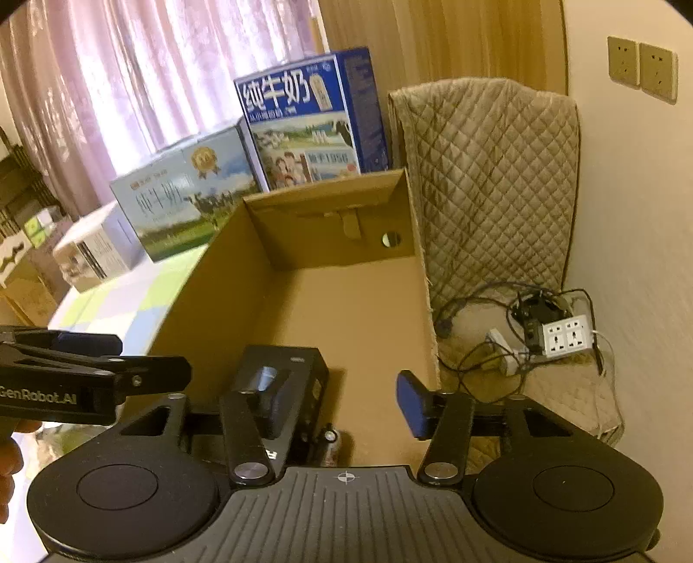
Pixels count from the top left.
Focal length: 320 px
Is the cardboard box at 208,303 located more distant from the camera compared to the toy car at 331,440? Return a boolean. True
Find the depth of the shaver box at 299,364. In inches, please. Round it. 11 inches.
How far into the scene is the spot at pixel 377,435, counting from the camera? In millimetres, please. 270 millimetres.
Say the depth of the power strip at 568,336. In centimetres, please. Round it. 55 centimetres.
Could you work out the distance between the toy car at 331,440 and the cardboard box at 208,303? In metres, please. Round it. 0.18 metres.
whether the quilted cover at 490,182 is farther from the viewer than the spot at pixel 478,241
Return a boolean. False
